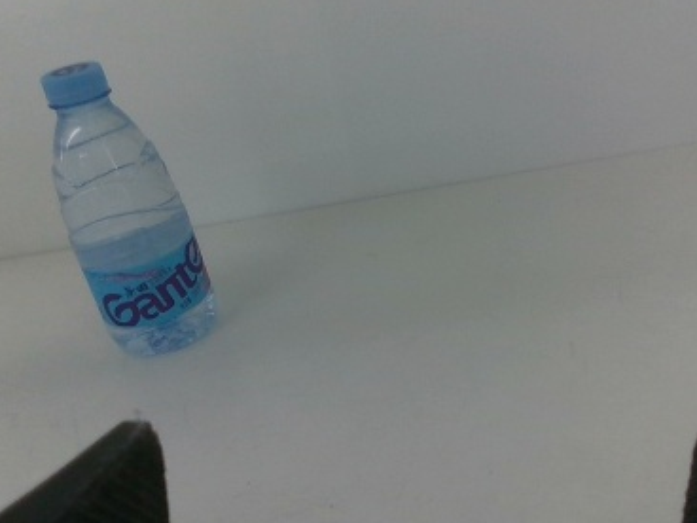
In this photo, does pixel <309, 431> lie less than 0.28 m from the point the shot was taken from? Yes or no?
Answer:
No.
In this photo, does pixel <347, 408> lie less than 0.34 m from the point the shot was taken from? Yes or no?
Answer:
No.
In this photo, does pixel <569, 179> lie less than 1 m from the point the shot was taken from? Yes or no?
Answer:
Yes.
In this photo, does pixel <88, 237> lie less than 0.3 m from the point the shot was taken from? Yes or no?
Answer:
No.
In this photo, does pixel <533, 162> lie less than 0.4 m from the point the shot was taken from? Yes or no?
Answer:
No.
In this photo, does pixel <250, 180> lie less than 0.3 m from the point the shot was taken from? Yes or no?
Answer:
No.
